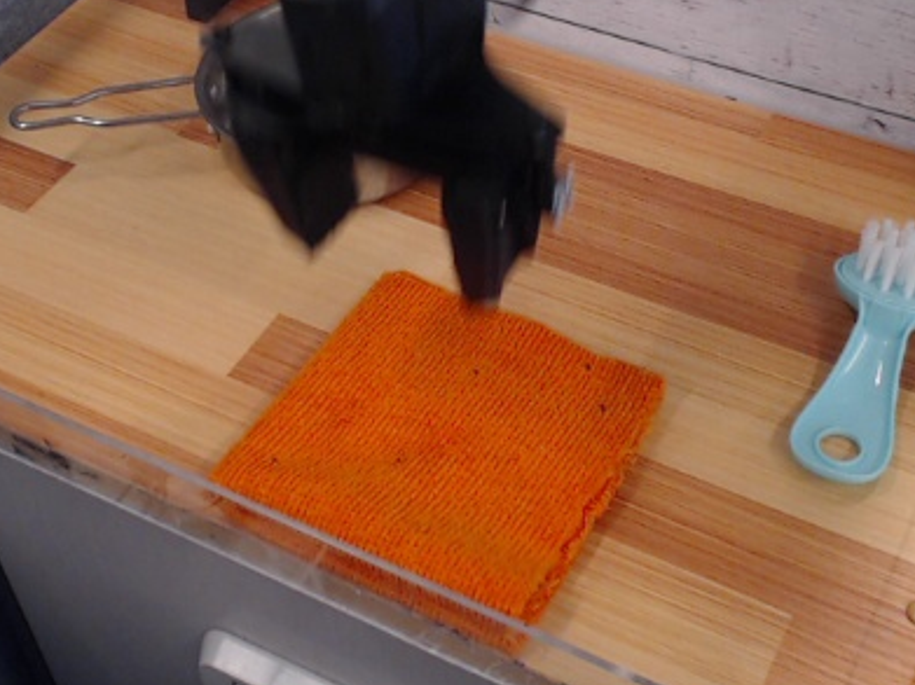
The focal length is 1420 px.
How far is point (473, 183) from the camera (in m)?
0.344
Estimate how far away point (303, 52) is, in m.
0.339
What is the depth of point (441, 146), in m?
0.358
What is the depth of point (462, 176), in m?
0.350
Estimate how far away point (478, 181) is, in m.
0.344
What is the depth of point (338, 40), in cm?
32.8
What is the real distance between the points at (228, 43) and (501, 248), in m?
0.089
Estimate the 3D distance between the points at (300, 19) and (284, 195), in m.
0.069
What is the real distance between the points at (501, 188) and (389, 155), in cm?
3.6
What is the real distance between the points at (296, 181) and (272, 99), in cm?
2.6
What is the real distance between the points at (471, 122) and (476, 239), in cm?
3.2
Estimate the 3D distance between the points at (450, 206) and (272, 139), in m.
0.055
